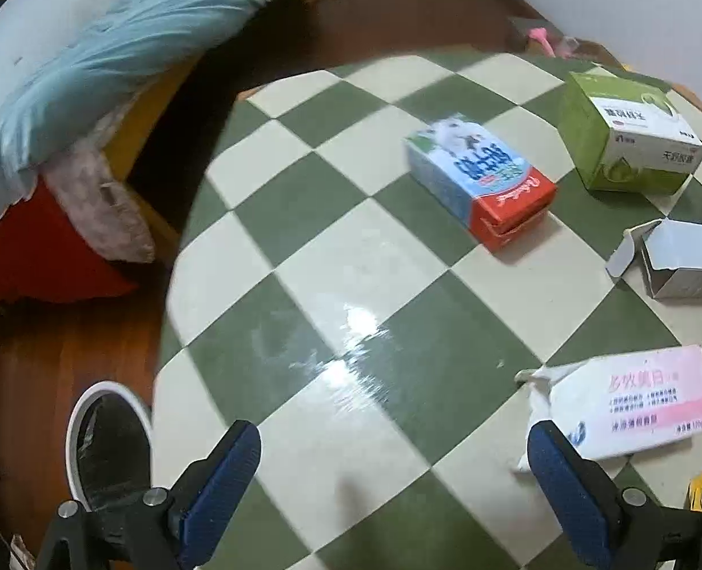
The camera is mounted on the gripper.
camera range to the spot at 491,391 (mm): 162
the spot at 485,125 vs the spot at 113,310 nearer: spot at 485,125
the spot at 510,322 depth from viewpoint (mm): 175
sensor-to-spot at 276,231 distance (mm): 238
